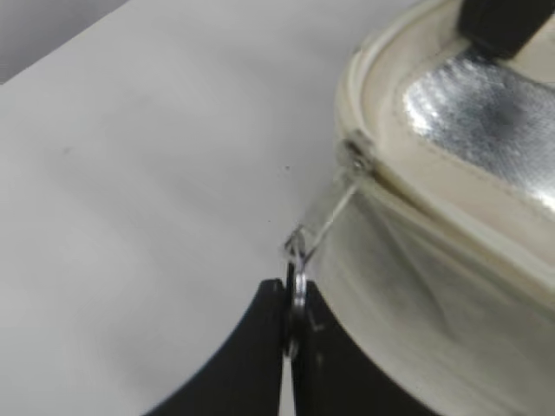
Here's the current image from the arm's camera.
(1) Work out how far the point at (102, 135) is from the camera's viewpoint. Answer in millimetres.
Solution: 251mm
(2) Work out how far the point at (240, 392) is from the camera's viewpoint. Answer in millimetres.
Solution: 68mm
(3) Work out how far the point at (183, 339) is from the camera's viewpoint. Answer in millimetres.
Solution: 197mm
(4) Work out how far the point at (272, 342) is from the camera's viewpoint. Answer in millimetres.
Solution: 85mm
